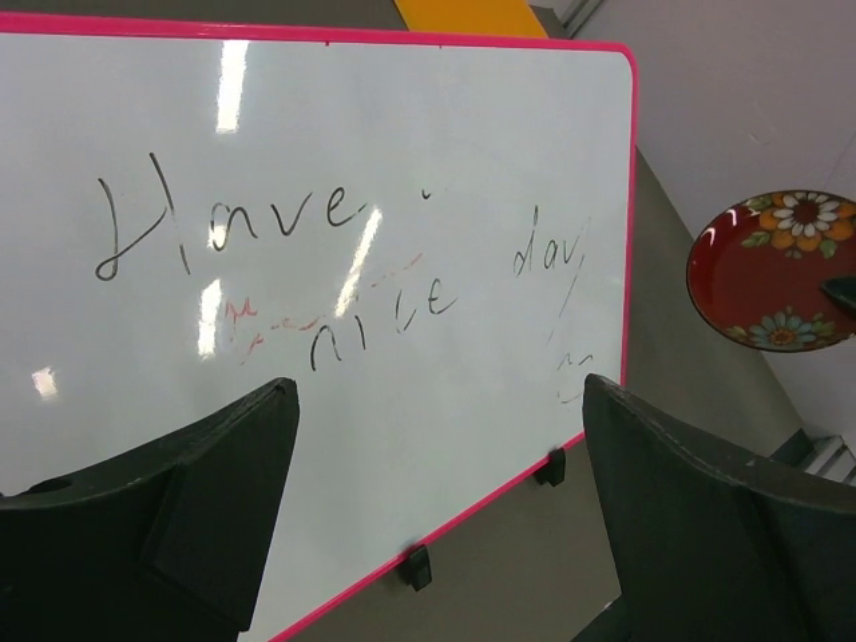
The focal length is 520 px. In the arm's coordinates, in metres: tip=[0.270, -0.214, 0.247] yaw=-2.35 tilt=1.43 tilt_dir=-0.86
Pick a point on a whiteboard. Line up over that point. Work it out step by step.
Whiteboard: pixel (401, 161)
Where the gripper would land: (299, 494)
Gap right in the picture ≈ 0.006 m
Gap up in the picture ≈ 0.145 m
Picture right, in the arm's axes = (cos(yaw), sin(yaw)) = (cos(-2.35), sin(-2.35)) = (-0.703, -0.711)
Picture up, in the arm's axes = (-sin(yaw), cos(yaw)) = (0.711, -0.703)
Move = gap right * picture right + gap up * picture up = 0.006 * (-0.703, -0.711) + 0.145 * (0.711, -0.703) = (0.099, -0.106) m
New position = tip + move = (0.270, -0.214) + (0.099, -0.106) = (0.369, -0.320) m
Distance to move = sqrt(0.099^2 + (-0.106)^2) = 0.145 m
Lined up already (within 0.02 m)? 0.145 >= 0.02, so no
